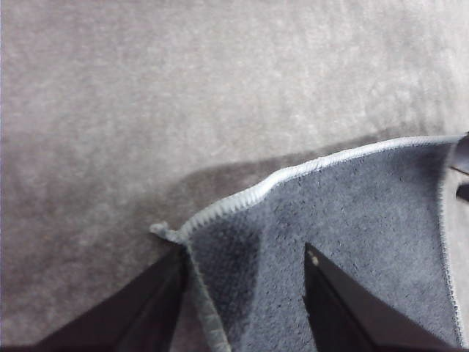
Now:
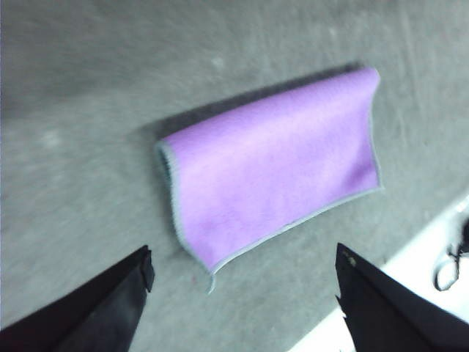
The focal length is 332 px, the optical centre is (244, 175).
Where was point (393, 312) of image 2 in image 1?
on the gripper
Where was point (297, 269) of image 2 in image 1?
out of view
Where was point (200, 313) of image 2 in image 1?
out of view
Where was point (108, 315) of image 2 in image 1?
on the gripper
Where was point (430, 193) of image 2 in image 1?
out of view
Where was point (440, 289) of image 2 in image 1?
out of view
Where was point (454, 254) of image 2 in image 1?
out of view
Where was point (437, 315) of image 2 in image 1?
on the gripper
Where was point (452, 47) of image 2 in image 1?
out of view
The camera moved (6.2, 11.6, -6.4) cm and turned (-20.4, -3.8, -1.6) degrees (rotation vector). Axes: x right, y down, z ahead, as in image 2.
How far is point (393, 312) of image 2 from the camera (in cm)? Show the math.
In image 1: it moves with the camera, so can't triangulate
Depth ≈ 8.3 cm
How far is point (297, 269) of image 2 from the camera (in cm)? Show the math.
In image 1: out of view, so can't triangulate
Depth ≈ 35.1 cm
